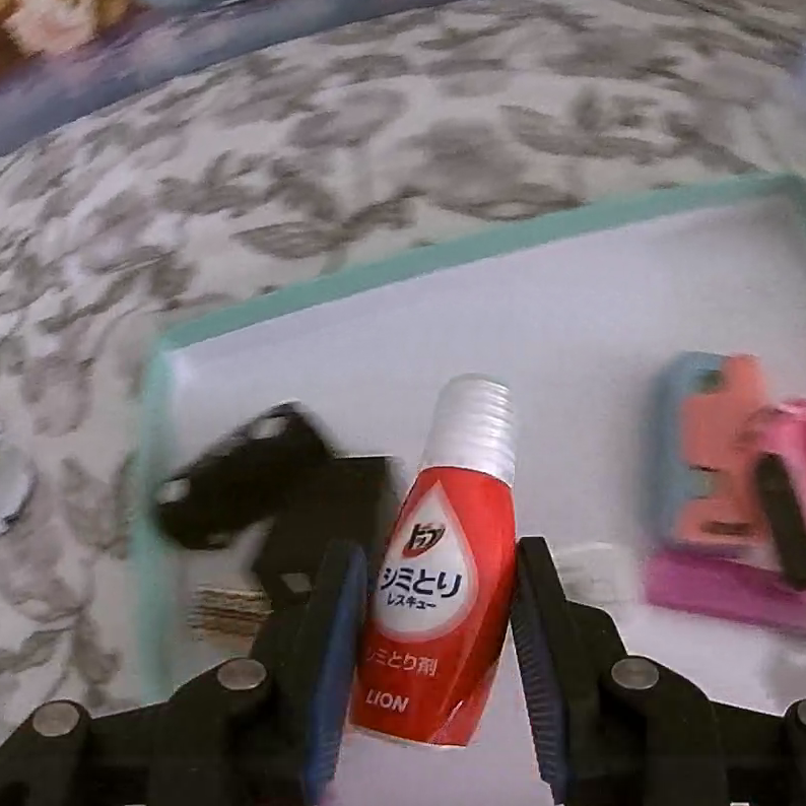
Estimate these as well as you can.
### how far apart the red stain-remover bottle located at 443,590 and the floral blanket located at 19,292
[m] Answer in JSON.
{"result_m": 0.375}

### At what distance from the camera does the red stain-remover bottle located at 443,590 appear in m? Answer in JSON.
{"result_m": 0.105}

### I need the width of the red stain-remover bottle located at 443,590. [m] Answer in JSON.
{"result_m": 0.023}

